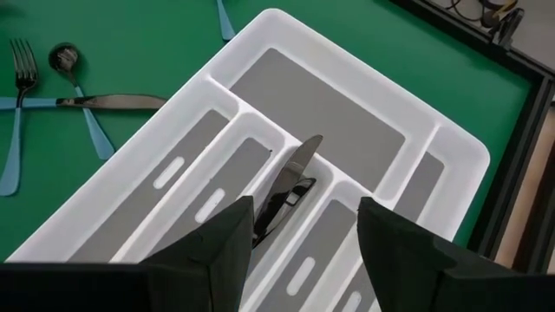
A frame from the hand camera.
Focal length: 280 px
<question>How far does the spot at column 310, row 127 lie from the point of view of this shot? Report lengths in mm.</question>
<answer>Somewhere near 337 millimetres.</answer>
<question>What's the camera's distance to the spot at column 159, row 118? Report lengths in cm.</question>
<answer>Estimated at 28.0 centimetres.</answer>
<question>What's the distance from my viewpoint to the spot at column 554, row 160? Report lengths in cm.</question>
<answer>I'd estimate 34.8 centimetres.</answer>
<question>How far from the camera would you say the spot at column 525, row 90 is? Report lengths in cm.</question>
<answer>Close to 38.8 centimetres.</answer>
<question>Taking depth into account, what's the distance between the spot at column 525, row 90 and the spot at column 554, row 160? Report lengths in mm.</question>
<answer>Straight line: 106 millimetres.</answer>
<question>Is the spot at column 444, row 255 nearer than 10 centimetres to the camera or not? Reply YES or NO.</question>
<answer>YES</answer>
